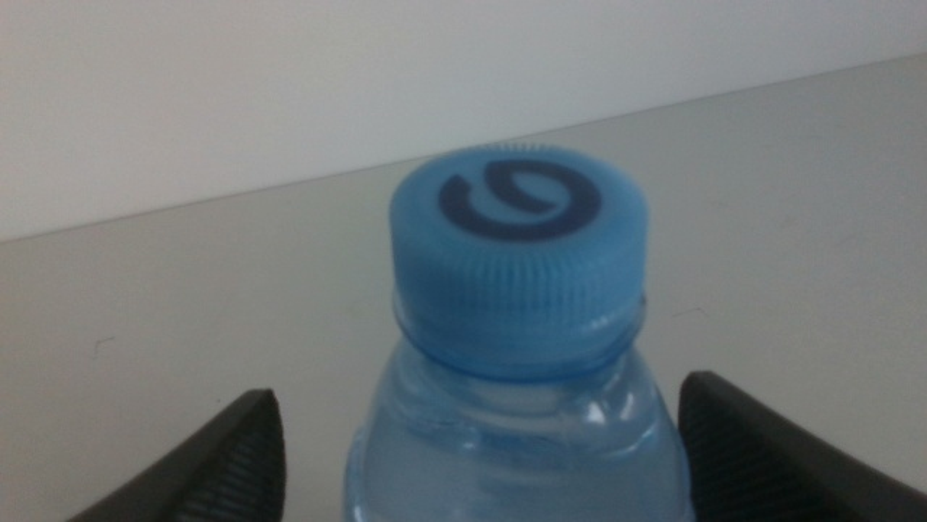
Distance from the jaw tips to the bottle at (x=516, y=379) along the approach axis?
~6 inches
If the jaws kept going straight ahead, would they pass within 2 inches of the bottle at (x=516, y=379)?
No
